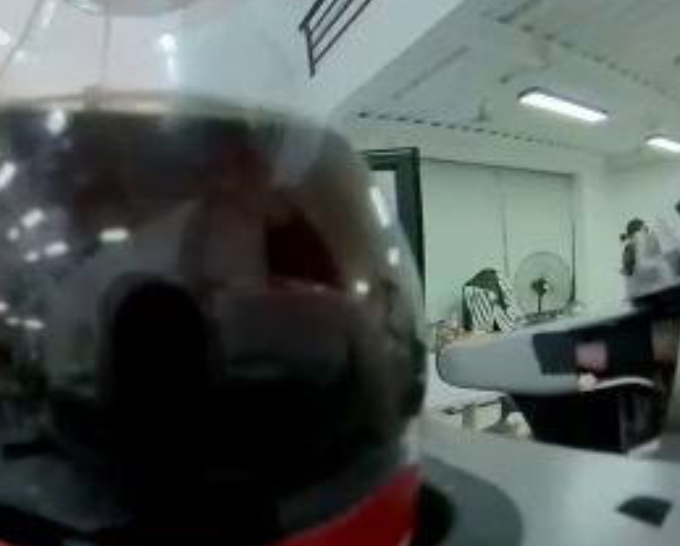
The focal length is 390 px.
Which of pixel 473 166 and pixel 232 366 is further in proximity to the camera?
pixel 473 166

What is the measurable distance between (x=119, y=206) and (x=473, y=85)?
4.013m

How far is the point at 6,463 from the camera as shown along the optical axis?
0.188 ft

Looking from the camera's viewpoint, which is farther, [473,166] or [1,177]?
[473,166]

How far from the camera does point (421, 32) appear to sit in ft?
8.345

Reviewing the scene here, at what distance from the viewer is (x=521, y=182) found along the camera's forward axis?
5505mm

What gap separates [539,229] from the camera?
566.7 centimetres

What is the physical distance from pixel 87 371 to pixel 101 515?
31 mm

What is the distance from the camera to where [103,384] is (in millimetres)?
63

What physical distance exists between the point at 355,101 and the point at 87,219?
386.3 cm

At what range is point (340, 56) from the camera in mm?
3376

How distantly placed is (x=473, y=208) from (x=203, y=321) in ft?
17.594

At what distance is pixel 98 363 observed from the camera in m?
0.063

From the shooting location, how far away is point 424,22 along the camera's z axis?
2.523 m

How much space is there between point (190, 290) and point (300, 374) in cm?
2.6

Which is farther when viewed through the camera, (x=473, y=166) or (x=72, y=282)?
(x=473, y=166)

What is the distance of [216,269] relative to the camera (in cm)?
7.0

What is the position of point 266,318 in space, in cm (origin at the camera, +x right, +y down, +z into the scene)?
(-1.3, 0.9, 7.4)

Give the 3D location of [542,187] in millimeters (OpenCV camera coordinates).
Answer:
(2879, -1107, 5711)

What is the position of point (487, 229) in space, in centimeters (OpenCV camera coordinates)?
(184.5, -50.7, 520.1)
